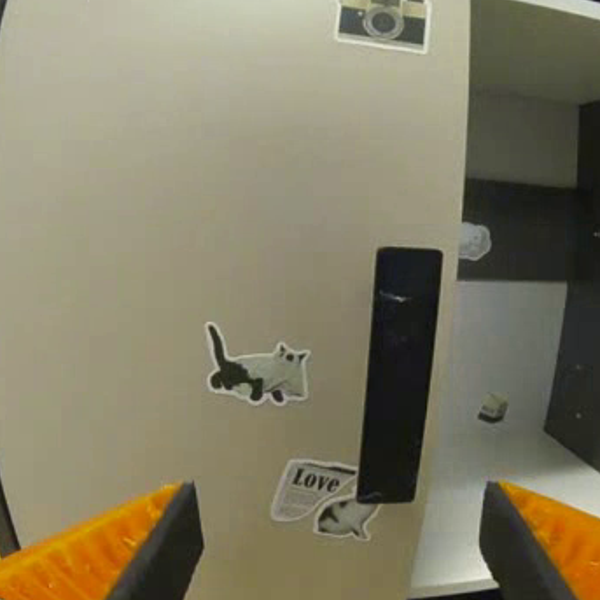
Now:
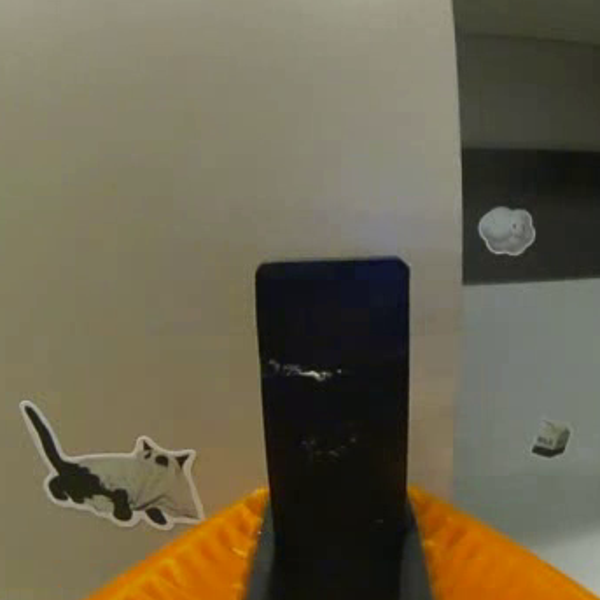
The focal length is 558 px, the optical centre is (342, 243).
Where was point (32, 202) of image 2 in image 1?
[223, 206]
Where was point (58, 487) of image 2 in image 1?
[217, 379]
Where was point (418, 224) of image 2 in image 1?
[436, 237]
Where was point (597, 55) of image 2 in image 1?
[556, 108]
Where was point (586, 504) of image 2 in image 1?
[526, 461]
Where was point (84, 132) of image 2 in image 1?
[261, 170]
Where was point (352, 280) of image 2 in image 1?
[414, 262]
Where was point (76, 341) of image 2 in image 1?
[239, 289]
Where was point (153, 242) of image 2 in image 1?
[295, 235]
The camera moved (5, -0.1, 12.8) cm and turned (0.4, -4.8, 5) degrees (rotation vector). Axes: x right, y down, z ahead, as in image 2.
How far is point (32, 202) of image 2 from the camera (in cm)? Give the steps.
In image 1: (223, 206)
Lens distortion: too large to triangulate
Depth by eye ≈ 13.8 cm
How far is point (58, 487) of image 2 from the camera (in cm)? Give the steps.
In image 1: (217, 379)
Lens distortion: too large to triangulate
Depth by eye ≈ 14.5 cm
